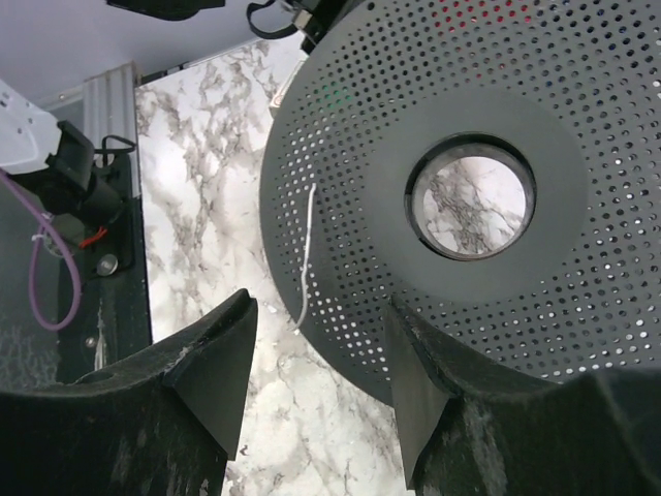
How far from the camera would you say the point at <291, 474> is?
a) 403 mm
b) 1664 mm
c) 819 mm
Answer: a)
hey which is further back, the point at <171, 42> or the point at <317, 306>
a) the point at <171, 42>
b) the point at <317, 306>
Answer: a)
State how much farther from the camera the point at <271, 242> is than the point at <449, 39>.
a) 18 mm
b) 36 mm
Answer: b)
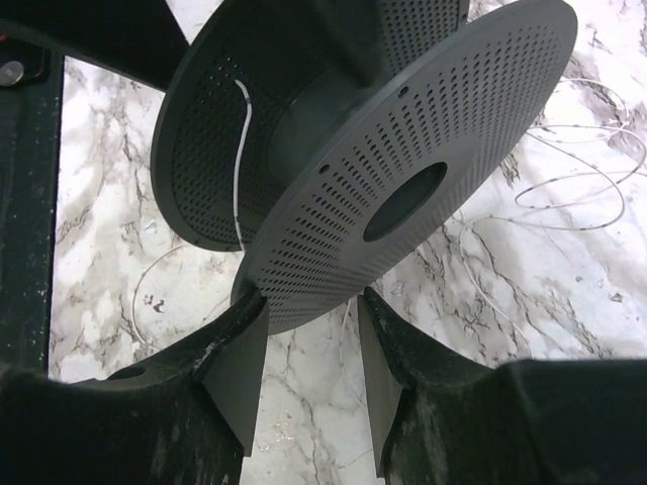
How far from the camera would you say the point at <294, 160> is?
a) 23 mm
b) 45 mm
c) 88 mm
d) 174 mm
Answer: d)
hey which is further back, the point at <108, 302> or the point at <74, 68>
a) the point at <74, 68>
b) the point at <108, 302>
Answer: a)
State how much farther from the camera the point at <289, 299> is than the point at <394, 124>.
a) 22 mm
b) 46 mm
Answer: b)
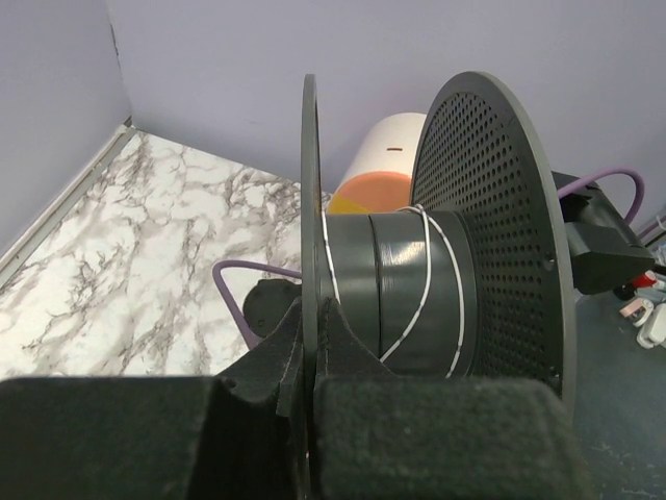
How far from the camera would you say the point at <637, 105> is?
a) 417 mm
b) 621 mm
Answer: b)
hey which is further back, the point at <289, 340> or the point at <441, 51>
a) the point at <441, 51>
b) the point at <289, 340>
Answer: a)
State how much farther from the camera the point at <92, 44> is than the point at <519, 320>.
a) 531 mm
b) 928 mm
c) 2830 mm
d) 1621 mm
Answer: a)
